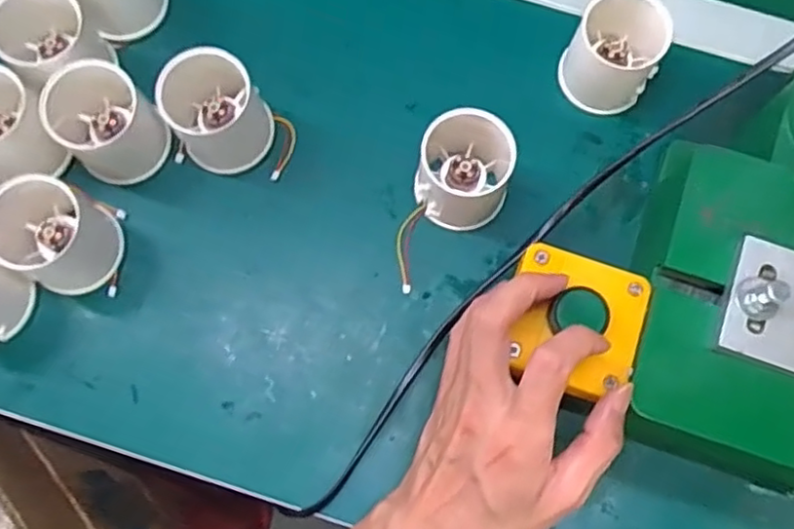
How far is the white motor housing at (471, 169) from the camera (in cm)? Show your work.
Edges: (465, 107), (465, 231)
Physical size ≈ 7.1 cm
Size in pixels = 231 - 107 = 124 px
Focal length ≈ 660 px
Distance = focal length * physical size / size in pixels = 660 * 7.1 / 124 = 37.8 cm
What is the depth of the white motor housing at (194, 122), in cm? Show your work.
Edges: (178, 53), (252, 168)
Physical size ≈ 8.1 cm
Size in pixels = sqrt((252 - 178)^2 + (168 - 53)^2) = 137 px
Distance = focal length * physical size / size in pixels = 660 * 8.1 / 137 = 39.0 cm
